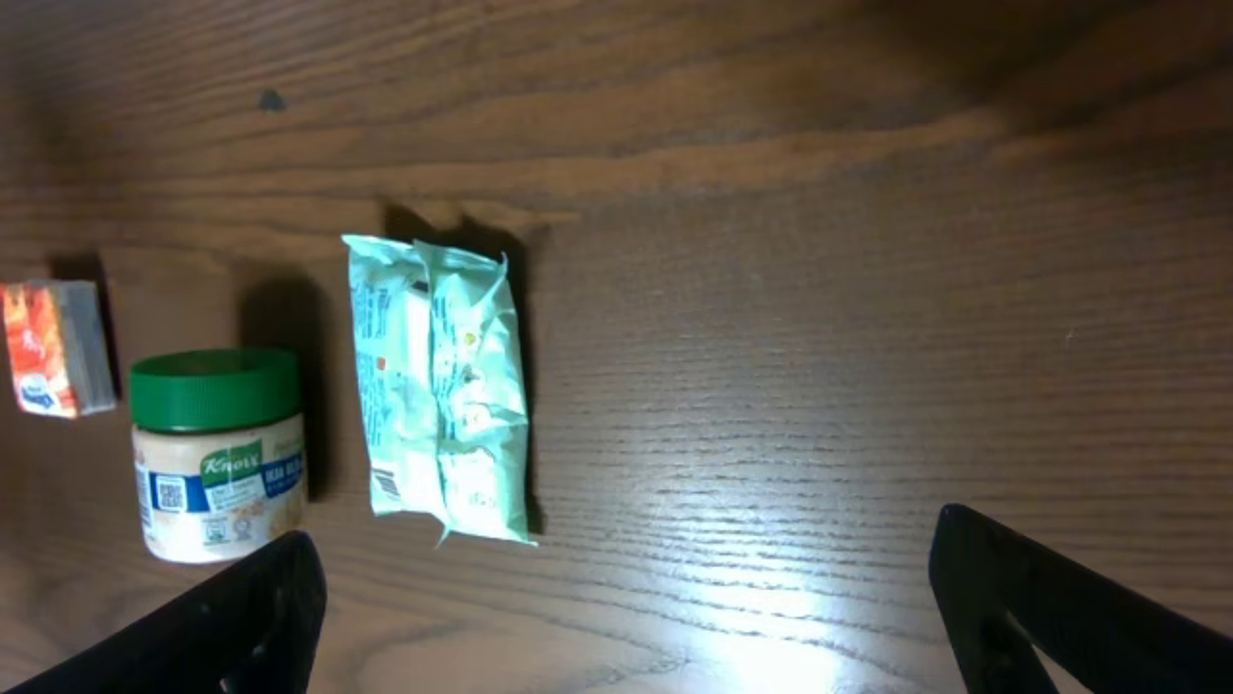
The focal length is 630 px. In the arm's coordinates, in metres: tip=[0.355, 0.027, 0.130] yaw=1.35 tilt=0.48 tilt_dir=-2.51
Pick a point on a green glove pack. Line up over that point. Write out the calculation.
Green glove pack: pixel (438, 357)
Spot straight below the gripper: (756, 397)
Offset right in the image ≈ -0.119 m
Offset up in the image ≈ 0.011 m
Image right, in the arm's axes = (cos(yaw), sin(yaw)) = (cos(1.35), sin(1.35)) = (0.219, 0.976)
Image up, in the arm's axes = (-sin(yaw), cos(yaw)) = (-0.976, 0.219)
Move = offset right * image right + offset up * image up = -0.119 * (0.219, 0.976) + 0.011 * (-0.976, 0.219) = (-0.037, -0.114) m
Target = tip + move = (0.355, 0.027) + (-0.037, -0.114) = (0.318, -0.087) m
Distance to move = sqrt((-0.037)^2 + (-0.114)^2) = 0.120 m
Already lined up (within 0.02 m)? 0.120 >= 0.02, so no
